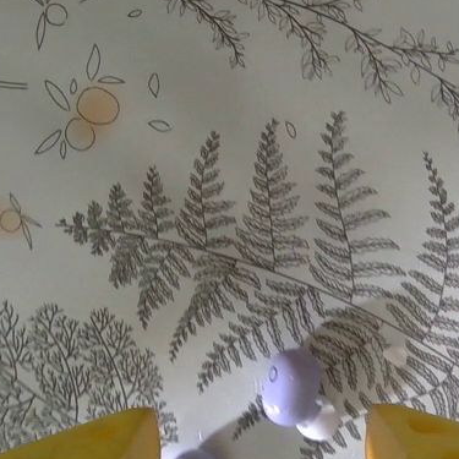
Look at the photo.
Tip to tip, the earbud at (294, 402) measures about 1.0 in.
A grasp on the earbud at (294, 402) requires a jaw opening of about 0.6 in.
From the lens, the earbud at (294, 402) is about 5.1 in away.
